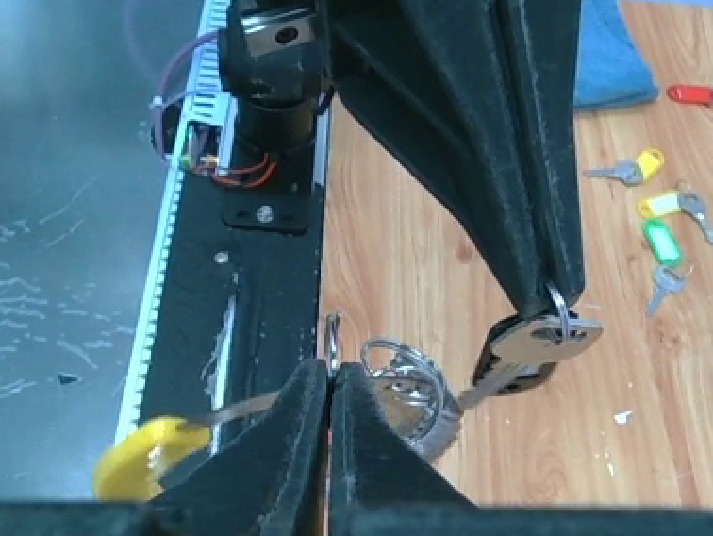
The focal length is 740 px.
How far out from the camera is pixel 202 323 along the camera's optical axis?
0.541m

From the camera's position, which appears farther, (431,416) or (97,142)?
(97,142)

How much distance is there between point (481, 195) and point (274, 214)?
0.444m

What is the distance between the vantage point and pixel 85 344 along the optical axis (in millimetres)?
524

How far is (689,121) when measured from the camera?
702mm

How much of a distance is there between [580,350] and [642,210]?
0.516 meters

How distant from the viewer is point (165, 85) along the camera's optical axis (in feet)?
2.166

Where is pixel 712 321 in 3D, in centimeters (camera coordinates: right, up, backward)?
(28.6, -4.3, -58.3)

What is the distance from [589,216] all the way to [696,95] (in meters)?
0.203

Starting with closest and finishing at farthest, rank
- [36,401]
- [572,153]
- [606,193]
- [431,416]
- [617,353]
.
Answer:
[572,153] → [431,416] → [36,401] → [617,353] → [606,193]

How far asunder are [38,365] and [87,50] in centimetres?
31.8

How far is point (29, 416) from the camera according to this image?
49.3 centimetres

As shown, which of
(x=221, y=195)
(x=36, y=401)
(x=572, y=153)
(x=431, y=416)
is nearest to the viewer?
(x=572, y=153)

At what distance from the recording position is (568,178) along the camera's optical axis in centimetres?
14.7

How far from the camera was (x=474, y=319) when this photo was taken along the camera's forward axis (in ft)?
1.854

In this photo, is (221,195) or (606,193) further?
(606,193)

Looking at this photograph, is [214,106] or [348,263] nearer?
[348,263]

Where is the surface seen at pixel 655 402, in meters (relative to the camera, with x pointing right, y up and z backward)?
(0.223, -0.101, -0.541)

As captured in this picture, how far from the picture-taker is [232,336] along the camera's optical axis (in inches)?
21.17

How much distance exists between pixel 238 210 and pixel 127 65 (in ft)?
0.651

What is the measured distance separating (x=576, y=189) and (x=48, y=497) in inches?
16.99

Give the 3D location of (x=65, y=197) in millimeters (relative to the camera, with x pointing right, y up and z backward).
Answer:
(-233, 56, -590)

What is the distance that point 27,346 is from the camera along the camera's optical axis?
0.519 meters
